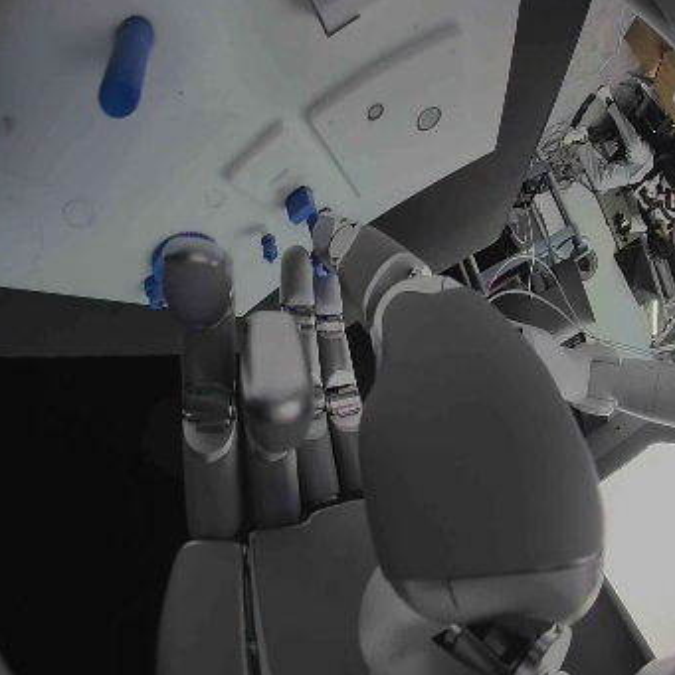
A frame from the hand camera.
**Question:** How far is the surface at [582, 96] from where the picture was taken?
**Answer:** roughly 1101 millimeters

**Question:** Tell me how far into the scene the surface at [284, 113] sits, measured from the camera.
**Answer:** roughly 149 millimeters

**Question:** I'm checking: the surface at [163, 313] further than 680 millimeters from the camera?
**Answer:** nope

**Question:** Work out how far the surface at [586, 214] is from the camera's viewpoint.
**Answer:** roughly 1941 millimeters

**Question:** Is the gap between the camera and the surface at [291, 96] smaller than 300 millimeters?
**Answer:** yep

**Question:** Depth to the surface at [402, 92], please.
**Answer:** roughly 153 millimeters

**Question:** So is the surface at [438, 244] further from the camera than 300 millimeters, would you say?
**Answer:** yep

